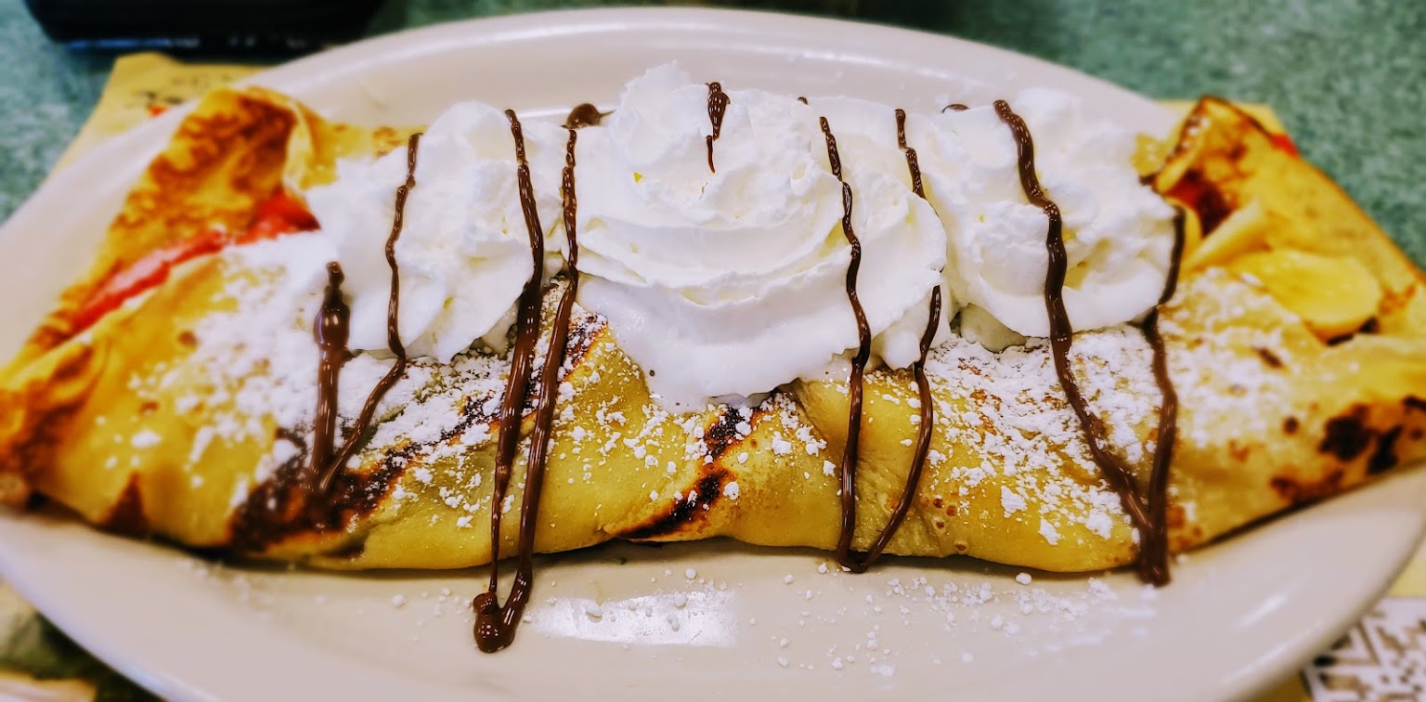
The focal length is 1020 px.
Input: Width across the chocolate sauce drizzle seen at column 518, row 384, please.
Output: 0.3 inches.
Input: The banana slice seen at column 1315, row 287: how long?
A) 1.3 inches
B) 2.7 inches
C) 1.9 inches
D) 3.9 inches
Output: A)
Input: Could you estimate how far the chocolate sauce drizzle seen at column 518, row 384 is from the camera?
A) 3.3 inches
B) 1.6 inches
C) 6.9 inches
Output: C)
